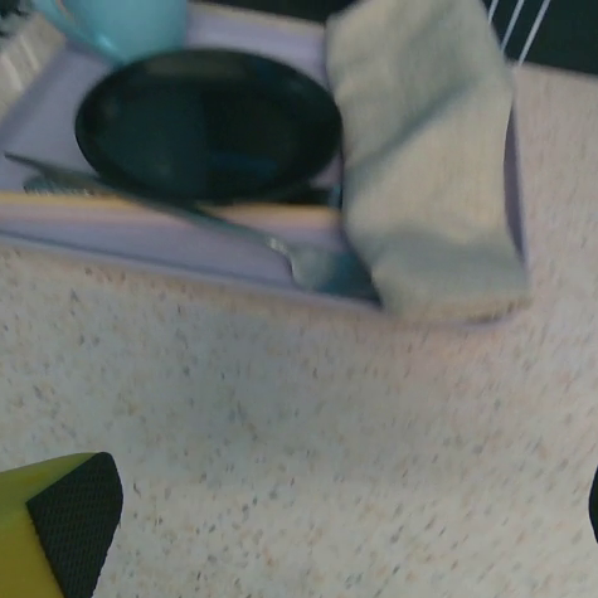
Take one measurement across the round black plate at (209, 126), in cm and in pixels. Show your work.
Physical size ≈ 14.8 cm
Opposite edges: (74, 125), (340, 125)
Size in the image = 340 - 74 = 266 px
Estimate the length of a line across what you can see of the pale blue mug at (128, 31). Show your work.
Physical size ≈ 7.4 cm
Opposite edges: (63, 31), (185, 31)
Size in the image = 185 - 63 = 122 px
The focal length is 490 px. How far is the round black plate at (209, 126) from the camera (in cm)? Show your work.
Distance from the camera = focal length · physical size / size in the image = 490 · 14.8 / 266 = 27.3 cm
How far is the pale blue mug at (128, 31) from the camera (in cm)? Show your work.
Distance from the camera = focal length · physical size / size in the image = 490 · 7.4 / 122 = 29.7 cm
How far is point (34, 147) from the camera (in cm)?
27.4
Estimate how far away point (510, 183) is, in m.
0.31
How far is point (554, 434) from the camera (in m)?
0.23
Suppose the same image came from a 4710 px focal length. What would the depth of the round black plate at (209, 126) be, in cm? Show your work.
Distance from the camera = focal length · physical size / size in the image = 4710 · 14.8 / 266 = 262.1 cm
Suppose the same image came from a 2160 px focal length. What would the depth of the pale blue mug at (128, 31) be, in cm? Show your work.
Distance from the camera = focal length · physical size / size in the image = 2160 · 7.4 / 122 = 131.0 cm
